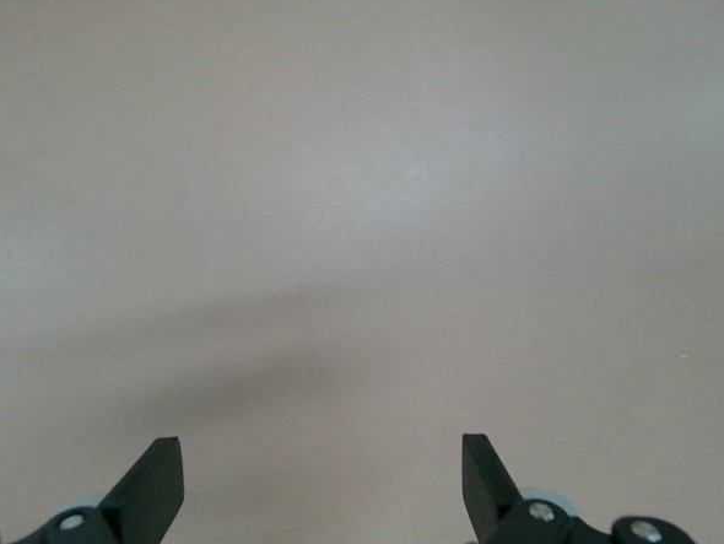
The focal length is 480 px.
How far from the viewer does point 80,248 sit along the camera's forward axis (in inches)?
22.06

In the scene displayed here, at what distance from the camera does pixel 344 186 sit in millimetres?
572

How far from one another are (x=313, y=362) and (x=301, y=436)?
9.4 centimetres

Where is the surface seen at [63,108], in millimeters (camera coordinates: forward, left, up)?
(549, 353, 193)

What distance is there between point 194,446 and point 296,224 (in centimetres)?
30.1

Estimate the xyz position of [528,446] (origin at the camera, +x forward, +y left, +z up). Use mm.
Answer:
(603, -211, -221)

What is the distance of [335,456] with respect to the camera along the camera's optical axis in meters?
0.591

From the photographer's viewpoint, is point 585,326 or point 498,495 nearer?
point 498,495

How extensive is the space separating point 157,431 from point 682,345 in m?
0.668

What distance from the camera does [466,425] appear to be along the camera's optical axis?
0.598 meters

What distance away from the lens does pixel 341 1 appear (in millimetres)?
557

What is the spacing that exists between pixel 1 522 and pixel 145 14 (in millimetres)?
633

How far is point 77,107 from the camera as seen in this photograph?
550 millimetres

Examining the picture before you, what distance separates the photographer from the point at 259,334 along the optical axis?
579 mm

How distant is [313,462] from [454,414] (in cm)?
18.6

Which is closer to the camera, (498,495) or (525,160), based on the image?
(498,495)

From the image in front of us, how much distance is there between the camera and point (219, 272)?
572 millimetres

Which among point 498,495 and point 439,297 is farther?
point 439,297

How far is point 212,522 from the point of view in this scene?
1.919ft

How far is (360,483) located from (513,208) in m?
0.391

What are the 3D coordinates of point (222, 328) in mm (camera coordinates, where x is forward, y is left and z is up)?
(576, 170, -69)
